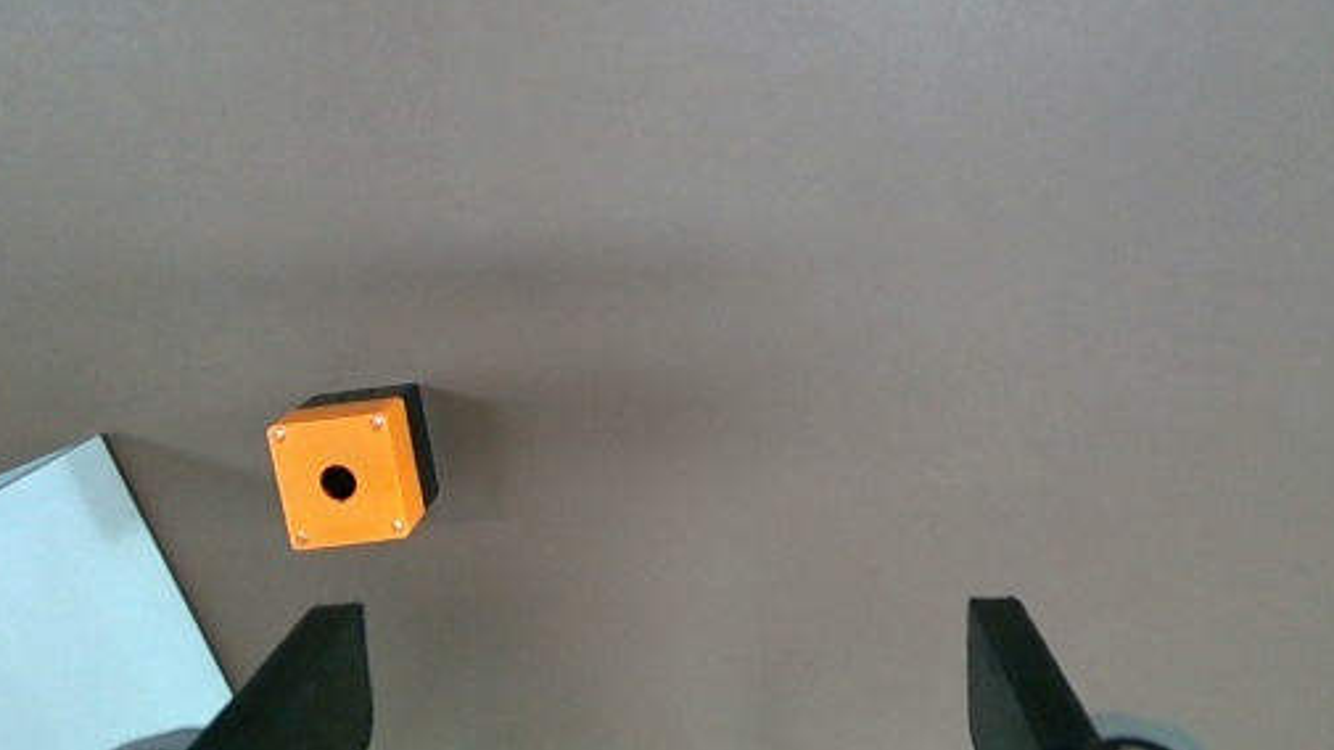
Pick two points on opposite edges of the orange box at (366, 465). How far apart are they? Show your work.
Actual size ≈ 9.1 cm
Opposite edges: (275, 478), (432, 457)
Size in the image = √((432 − 275)² + (478 − 457)²) = 158 px
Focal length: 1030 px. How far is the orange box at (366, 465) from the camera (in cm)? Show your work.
Distance from the camera = focal length × actual size / size in the image = 1030 × 9.1 / 158 = 59.3 cm
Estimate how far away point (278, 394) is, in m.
0.654
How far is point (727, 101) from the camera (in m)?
0.622
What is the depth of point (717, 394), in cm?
65.1
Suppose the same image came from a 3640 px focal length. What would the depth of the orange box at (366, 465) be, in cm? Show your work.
Distance from the camera = focal length × actual size / size in the image = 3640 × 9.1 / 158 = 209.6 cm
